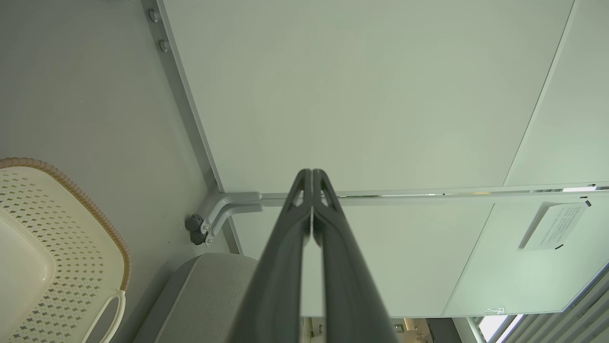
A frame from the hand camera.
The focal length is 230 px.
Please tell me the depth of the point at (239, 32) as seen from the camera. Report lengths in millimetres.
About 663 mm from the camera.
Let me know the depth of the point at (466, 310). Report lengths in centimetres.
Looks like 138.4 cm.
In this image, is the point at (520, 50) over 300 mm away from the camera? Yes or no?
yes
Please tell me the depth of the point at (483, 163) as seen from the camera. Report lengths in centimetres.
Depth: 84.9 cm.
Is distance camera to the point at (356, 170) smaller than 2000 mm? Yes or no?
yes
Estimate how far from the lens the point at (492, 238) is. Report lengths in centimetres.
Roughly 104.4 cm from the viewpoint.
